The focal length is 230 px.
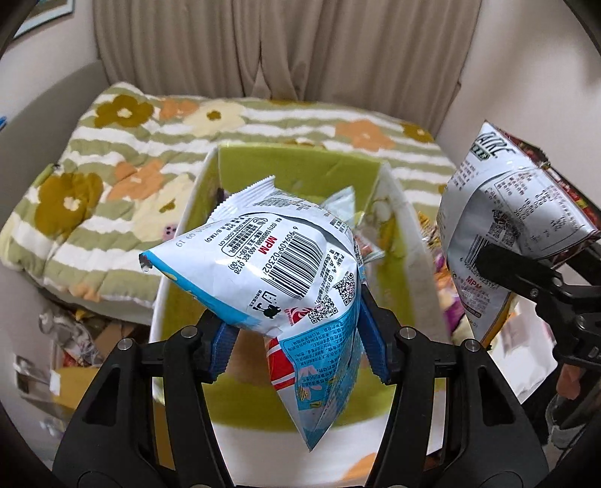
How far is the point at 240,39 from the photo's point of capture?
2.690 ft

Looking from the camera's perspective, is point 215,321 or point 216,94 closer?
point 215,321

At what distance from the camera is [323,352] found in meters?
0.083

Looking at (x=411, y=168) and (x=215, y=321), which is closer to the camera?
(x=215, y=321)

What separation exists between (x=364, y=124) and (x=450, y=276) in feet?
3.353

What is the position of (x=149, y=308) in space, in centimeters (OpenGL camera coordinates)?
(-39.6, -20.1, -48.3)

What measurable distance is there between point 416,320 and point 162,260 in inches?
10.03

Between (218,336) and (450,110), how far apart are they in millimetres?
1710

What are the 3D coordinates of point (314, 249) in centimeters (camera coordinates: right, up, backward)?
(0.6, -0.7, -9.8)

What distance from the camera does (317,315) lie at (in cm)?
8.3

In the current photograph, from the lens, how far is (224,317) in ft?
0.267

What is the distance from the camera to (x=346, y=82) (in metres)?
1.119

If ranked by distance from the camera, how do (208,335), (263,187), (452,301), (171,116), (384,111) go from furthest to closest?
(384,111) → (171,116) → (452,301) → (263,187) → (208,335)

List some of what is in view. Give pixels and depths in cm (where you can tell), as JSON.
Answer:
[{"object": "dark bag", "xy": [507, 213]}, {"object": "open green box", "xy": [297, 168], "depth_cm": 35.2}, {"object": "flowered striped cover", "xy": [124, 179], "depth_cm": 63.9}]

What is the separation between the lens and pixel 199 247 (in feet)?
0.280

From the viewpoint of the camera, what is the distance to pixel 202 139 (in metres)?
0.862

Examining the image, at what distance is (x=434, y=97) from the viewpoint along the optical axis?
1.132 meters

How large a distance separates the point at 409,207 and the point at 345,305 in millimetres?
241
